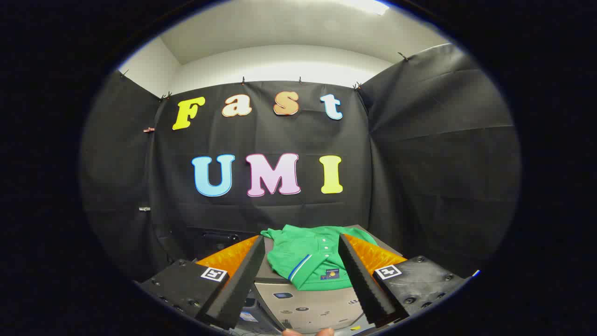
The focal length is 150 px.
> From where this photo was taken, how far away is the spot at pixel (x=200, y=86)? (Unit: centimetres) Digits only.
91.1
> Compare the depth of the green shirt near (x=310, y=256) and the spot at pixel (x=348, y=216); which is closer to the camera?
green shirt near (x=310, y=256)
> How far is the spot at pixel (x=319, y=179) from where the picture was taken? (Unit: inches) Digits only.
40.1
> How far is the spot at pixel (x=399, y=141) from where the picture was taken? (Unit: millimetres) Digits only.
811
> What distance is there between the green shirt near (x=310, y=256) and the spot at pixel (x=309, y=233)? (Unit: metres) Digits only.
0.131
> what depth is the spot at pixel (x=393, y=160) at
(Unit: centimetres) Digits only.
87.8
